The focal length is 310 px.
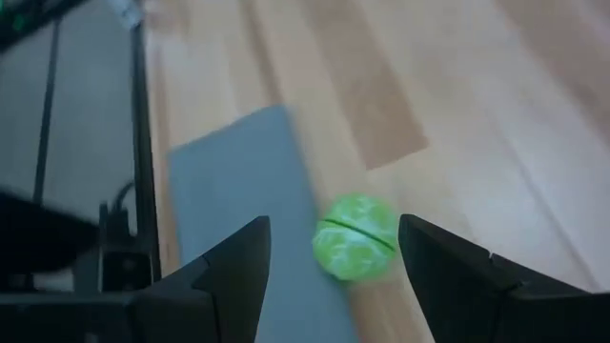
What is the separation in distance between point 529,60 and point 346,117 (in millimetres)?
132

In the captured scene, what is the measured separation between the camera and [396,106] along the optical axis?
0.234 metres

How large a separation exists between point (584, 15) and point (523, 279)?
24.6 cm

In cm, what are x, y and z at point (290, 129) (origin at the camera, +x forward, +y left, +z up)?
(24.5, 1.2, 3.5)

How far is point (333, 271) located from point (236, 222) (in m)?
0.089

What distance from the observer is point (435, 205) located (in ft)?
0.662

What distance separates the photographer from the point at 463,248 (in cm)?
7.6

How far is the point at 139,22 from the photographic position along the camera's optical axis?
389 mm

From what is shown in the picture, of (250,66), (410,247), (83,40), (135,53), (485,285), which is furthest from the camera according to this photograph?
(83,40)

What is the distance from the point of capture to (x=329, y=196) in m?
0.228

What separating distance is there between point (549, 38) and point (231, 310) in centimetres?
26.6

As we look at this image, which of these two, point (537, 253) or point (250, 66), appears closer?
point (537, 253)

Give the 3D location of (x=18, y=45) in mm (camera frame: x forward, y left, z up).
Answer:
(482, 451, 201)

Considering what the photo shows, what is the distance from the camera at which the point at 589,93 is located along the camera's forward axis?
0.633ft

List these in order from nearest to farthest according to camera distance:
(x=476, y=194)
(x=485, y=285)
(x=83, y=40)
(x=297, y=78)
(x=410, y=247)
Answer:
(x=485, y=285), (x=410, y=247), (x=476, y=194), (x=297, y=78), (x=83, y=40)

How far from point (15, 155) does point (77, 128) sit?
103 millimetres

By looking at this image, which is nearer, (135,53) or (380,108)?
(380,108)

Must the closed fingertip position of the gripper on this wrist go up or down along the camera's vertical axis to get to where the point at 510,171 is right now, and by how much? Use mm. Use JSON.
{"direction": "up", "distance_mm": 19}

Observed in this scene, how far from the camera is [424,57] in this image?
0.239 meters

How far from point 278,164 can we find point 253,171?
0.021m

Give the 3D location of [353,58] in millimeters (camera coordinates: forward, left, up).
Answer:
(261, -40, 97)

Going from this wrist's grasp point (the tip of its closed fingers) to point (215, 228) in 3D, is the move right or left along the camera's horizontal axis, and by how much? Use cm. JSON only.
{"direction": "left", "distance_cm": 7.9}

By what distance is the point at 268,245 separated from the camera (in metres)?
0.097

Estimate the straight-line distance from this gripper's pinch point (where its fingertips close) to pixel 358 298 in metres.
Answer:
0.111

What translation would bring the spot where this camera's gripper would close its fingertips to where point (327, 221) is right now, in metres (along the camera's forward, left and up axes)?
(0.072, -0.002, -0.010)

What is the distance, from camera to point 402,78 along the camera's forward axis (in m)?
0.240
